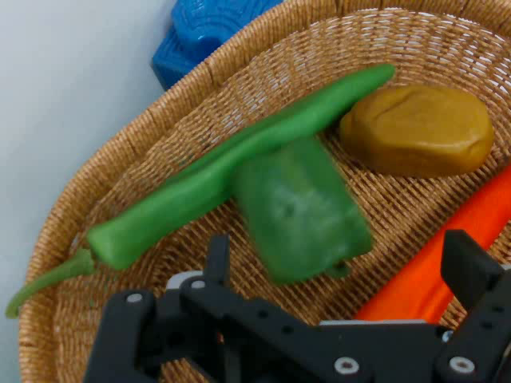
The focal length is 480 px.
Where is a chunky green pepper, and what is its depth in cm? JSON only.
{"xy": [307, 227], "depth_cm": 27.2}
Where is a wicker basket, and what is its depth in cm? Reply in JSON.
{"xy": [306, 43], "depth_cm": 33.9}
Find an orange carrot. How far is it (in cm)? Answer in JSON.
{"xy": [417, 294], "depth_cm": 27.0}
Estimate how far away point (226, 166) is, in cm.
31.2
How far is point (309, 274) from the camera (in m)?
0.273
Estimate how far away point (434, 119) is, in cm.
28.9
